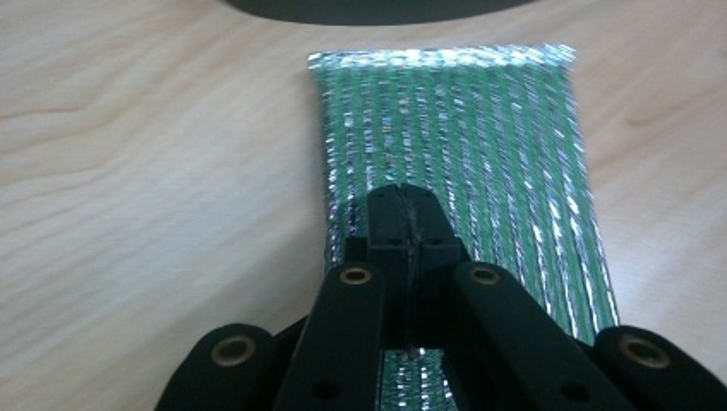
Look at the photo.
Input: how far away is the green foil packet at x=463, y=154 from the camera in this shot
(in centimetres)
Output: Maybe 12.4 cm.
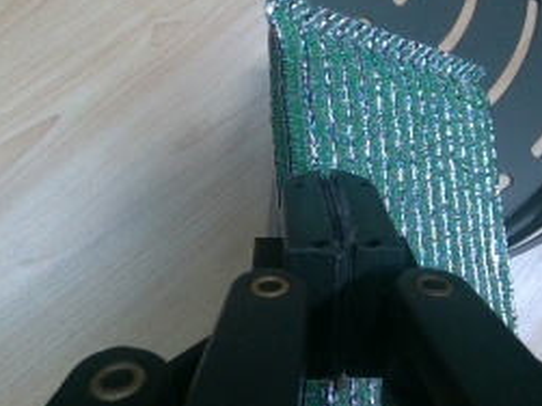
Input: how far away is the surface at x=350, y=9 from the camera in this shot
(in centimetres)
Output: Maybe 27.6 cm.
